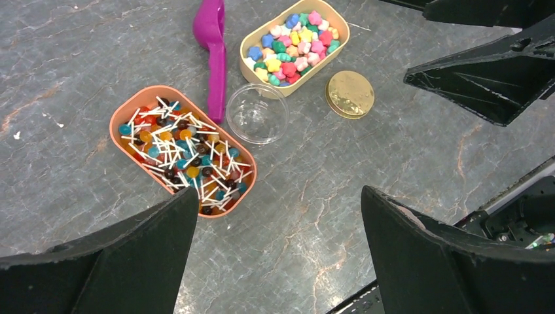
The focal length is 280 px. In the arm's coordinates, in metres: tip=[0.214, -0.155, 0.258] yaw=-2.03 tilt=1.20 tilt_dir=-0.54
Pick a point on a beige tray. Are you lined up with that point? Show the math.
Beige tray: pixel (340, 24)
Going straight down, the gripper lands at: (242, 227)
Offset right in the image: about 0.146 m
Offset up in the image: about 0.327 m
Image right, in the arm's axes = (cos(yaw), sin(yaw)) = (cos(-2.03), sin(-2.03)) = (-0.443, -0.896)
Image up, in the arm's axes = (-sin(yaw), cos(yaw)) = (0.896, -0.443)
Move = offset right * image right + offset up * image up = 0.146 * (-0.443, -0.896) + 0.327 * (0.896, -0.443) = (0.228, -0.276) m
Goal = tip + move = (0.214, -0.155) + (0.228, -0.276) = (0.442, -0.431) m
Length of the move = sqrt(0.228^2 + (-0.276)^2) = 0.358 m
Lined up (within 0.02 m)? 0.358 >= 0.02, so no
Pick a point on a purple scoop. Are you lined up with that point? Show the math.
Purple scoop: pixel (209, 21)
Going straight down, the gripper lands at: (242, 227)
Offset right in the image: about -0.061 m
Offset up in the image: about 0.274 m
Image right, in the arm's axes = (cos(yaw), sin(yaw)) = (cos(-2.03), sin(-2.03)) = (-0.443, -0.896)
Image up, in the arm's axes = (-sin(yaw), cos(yaw)) = (0.896, -0.443)
Move = offset right * image right + offset up * image up = -0.061 * (-0.443, -0.896) + 0.274 * (0.896, -0.443) = (0.273, -0.067) m
Goal = tip + move = (0.214, -0.155) + (0.273, -0.067) = (0.487, -0.222) m
Length of the move = sqrt(0.273^2 + (-0.067)^2) = 0.281 m
Lined up (within 0.02 m)? 0.281 >= 0.02, so no
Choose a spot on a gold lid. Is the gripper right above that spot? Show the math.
Gold lid: pixel (349, 91)
Going straight down, the gripper lands at: (242, 227)
Offset right in the image: about 0.166 m
Offset up in the image: about 0.217 m
Image right, in the arm's axes = (cos(yaw), sin(yaw)) = (cos(-2.03), sin(-2.03)) = (-0.443, -0.896)
Image up, in the arm's axes = (-sin(yaw), cos(yaw)) = (0.896, -0.443)
Move = offset right * image right + offset up * image up = 0.166 * (-0.443, -0.896) + 0.217 * (0.896, -0.443) = (0.121, -0.245) m
Goal = tip + move = (0.214, -0.155) + (0.121, -0.245) = (0.335, -0.400) m
Length of the move = sqrt(0.121^2 + (-0.245)^2) = 0.273 m
Lined up (within 0.02 m)? 0.273 >= 0.02, so no
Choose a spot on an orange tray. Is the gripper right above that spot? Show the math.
Orange tray: pixel (143, 99)
Going straight down, the gripper lands at: (242, 227)
Offset right in the image: about -0.138 m
Offset up in the image: about 0.159 m
Image right, in the arm's axes = (cos(yaw), sin(yaw)) = (cos(-2.03), sin(-2.03)) = (-0.443, -0.896)
Image up, in the arm's axes = (-sin(yaw), cos(yaw)) = (0.896, -0.443)
Move = offset right * image right + offset up * image up = -0.138 * (-0.443, -0.896) + 0.159 * (0.896, -0.443) = (0.204, 0.053) m
Goal = tip + move = (0.214, -0.155) + (0.204, 0.053) = (0.418, -0.102) m
Length of the move = sqrt(0.204^2 + 0.053^2) = 0.211 m
Lined up (within 0.02 m)? 0.211 >= 0.02, so no
